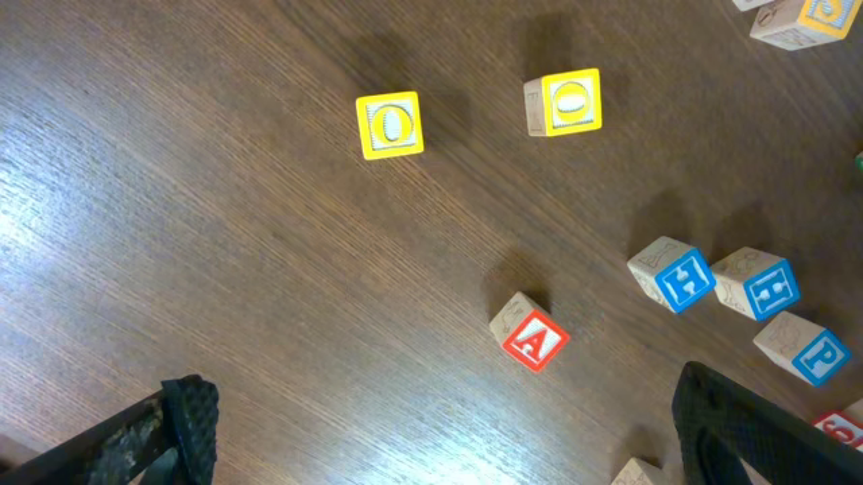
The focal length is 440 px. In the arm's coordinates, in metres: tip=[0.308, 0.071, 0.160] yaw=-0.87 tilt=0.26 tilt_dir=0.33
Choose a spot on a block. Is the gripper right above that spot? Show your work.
Block: pixel (561, 94)
Where the gripper would land: (402, 239)
Error right in the picture ≈ 0.080 m
Error up in the picture ≈ 0.081 m
Picture right, in the arm's axes = (cos(yaw), sin(yaw)) = (cos(-0.87), sin(-0.87)) = (0.645, -0.764)
Picture up, in the arm's axes = (-sin(yaw), cos(yaw)) = (0.764, 0.645)
Move = error right × picture right + error up × picture up = 0.080 × (0.645, -0.764) + 0.081 × (0.764, 0.645) = (0.113, -0.009) m
Target = tip + move = (0.308, 0.071) + (0.113, -0.009) = (0.421, 0.062) m
Length of the move = √(0.113² + (-0.009)²) = 0.113 m
Lined up (within 0.02 m)? 0.113 ≥ 0.02, so no
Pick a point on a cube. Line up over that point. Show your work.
Cube: pixel (669, 268)
Where the gripper would land: (402, 239)
Error right in the picture ≈ 0.152 m
Error up in the picture ≈ -0.013 m
Picture right, in the arm's axes = (cos(yaw), sin(yaw)) = (cos(-0.87), sin(-0.87)) = (0.645, -0.764)
Picture up, in the arm's axes = (-sin(yaw), cos(yaw)) = (0.764, 0.645)
Move = error right × picture right + error up × picture up = 0.152 × (0.645, -0.764) + (-0.013) × (0.764, 0.645) = (0.088, -0.125) m
Target = tip + move = (0.308, 0.071) + (0.088, -0.125) = (0.396, -0.054) m
Length of the move = √(0.088² + (-0.125)²) = 0.153 m
Lined up before the move (within 0.02 m)? 0.153 ≥ 0.02, so no
